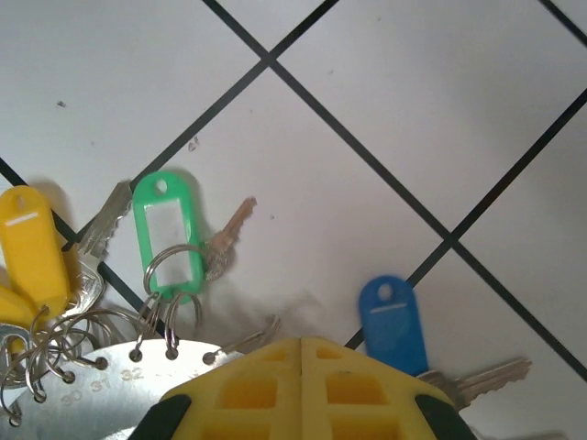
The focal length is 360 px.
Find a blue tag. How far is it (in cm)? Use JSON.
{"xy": [388, 307], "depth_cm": 13.5}
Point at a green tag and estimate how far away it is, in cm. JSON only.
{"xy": [163, 210], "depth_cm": 13.4}
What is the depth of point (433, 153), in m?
0.14
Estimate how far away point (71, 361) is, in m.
0.13
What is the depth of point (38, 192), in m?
0.13
